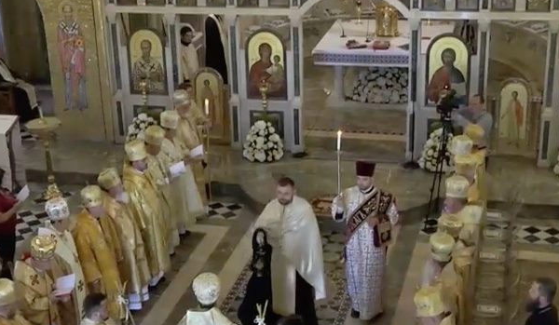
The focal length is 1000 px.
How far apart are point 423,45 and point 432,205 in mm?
2432

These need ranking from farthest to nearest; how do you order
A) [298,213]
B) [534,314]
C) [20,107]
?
[20,107] > [298,213] > [534,314]

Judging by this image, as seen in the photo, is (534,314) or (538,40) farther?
(538,40)

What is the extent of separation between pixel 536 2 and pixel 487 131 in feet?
6.30

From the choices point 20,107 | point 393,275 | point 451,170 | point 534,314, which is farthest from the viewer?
point 20,107

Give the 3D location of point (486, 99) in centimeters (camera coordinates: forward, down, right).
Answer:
(1352, -83, 274)

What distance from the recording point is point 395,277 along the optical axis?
10.8 meters

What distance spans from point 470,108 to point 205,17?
6311mm

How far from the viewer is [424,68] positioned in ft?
44.0

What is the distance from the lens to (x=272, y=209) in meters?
9.25

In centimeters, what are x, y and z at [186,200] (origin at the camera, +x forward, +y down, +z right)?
(1175, 45, -109)

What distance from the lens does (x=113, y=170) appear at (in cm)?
963

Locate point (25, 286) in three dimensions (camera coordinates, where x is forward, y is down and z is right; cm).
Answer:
(793, 100, -205)

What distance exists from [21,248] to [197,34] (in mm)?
5278

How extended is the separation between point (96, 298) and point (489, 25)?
7.72 m

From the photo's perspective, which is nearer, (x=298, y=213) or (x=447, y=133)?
(x=298, y=213)

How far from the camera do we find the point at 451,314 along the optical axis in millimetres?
7314

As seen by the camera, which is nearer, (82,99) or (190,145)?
(190,145)

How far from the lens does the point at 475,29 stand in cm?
1450

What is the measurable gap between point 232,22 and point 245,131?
5.03 feet

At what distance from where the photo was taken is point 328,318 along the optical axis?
32.8 ft

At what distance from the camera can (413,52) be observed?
13.3 meters

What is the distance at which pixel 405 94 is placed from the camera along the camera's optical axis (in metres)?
16.4
